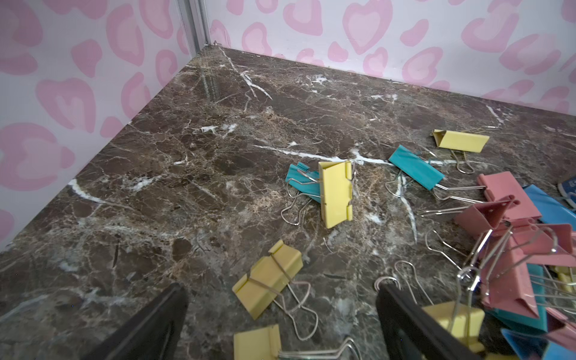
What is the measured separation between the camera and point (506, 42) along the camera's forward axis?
30.3 cm

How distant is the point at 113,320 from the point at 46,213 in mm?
116

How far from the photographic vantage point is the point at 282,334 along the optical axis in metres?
0.138

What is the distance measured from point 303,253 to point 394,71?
362 millimetres

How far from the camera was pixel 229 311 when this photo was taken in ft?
0.472

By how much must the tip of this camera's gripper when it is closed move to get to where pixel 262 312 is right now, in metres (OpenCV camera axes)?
(-0.013, 0.033, 0.041)

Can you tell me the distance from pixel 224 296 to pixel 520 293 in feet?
0.665

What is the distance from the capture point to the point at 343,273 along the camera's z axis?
0.163 metres

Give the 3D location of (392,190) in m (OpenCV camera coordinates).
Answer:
(0.117, 0.011, 0.213)

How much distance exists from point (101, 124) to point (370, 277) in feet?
1.137

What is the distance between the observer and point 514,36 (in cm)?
29.6

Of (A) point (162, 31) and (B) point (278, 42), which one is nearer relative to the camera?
(A) point (162, 31)

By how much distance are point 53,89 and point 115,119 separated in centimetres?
6.8

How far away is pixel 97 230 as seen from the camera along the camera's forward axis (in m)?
0.170

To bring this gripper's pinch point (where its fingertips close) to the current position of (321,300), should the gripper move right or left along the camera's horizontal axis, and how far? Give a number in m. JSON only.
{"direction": "right", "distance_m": 0.030}

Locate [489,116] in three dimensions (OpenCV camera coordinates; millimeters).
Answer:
(310, -87, 299)

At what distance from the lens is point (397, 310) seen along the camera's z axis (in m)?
0.083

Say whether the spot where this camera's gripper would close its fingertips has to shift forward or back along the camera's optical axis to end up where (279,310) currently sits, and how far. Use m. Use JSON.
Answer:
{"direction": "forward", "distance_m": 0.051}

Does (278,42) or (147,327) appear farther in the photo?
(278,42)

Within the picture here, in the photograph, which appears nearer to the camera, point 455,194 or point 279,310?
point 279,310

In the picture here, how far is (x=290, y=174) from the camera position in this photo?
0.204m

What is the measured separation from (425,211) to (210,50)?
1.296ft

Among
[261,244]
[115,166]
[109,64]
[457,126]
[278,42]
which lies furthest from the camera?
[278,42]

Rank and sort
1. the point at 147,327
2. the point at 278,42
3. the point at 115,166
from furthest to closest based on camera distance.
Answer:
the point at 278,42 → the point at 115,166 → the point at 147,327

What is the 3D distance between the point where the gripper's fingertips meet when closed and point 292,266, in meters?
0.056

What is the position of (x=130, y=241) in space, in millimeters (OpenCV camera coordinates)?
(-125, 48, 167)

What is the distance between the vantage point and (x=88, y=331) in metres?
0.133
